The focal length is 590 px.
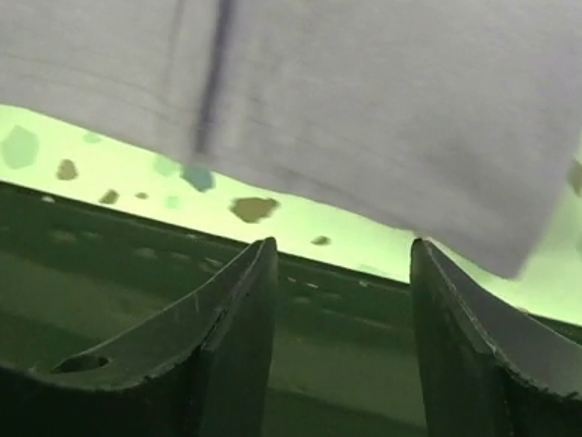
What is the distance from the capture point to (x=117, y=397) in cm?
5.0

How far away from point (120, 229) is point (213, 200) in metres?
0.04

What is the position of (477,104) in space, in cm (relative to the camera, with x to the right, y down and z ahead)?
(6.3, -3.9, 19.4)

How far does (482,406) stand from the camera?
71 millimetres

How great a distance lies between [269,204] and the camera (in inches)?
9.14

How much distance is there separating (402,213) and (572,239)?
6.2 centimetres

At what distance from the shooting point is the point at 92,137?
0.796ft

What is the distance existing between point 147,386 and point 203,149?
0.561 ft

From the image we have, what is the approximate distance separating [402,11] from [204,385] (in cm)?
15.0

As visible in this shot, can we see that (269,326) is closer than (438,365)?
No

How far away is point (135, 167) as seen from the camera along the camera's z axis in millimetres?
242

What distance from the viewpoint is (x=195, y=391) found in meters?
0.07

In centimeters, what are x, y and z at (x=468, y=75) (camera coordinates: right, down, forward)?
(6.0, -4.8, 19.1)

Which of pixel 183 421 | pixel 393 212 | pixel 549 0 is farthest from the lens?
pixel 393 212

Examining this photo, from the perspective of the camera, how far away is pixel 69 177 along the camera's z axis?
0.829 feet

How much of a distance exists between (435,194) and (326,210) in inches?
1.66

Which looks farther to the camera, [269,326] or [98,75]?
[98,75]

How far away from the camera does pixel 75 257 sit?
10.42 inches

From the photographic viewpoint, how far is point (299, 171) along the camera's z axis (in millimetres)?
221

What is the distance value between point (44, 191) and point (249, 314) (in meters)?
0.18

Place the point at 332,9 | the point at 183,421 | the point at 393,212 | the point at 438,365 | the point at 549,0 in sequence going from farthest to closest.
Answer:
1. the point at 393,212
2. the point at 332,9
3. the point at 549,0
4. the point at 438,365
5. the point at 183,421

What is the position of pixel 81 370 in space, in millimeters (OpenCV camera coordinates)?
(-24, 18, 73)

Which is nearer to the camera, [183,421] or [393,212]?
[183,421]
